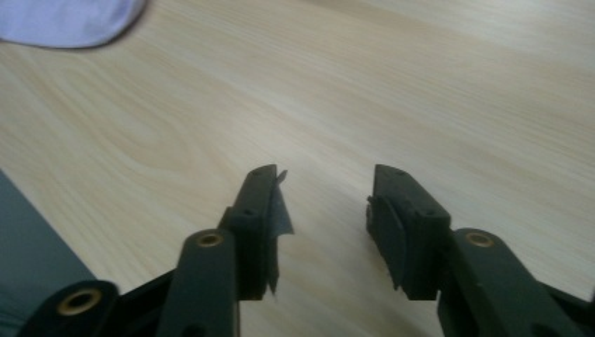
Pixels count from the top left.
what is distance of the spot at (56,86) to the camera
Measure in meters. 0.196 m.
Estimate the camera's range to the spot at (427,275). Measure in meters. 0.067 m.
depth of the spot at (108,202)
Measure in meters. 0.151 m.
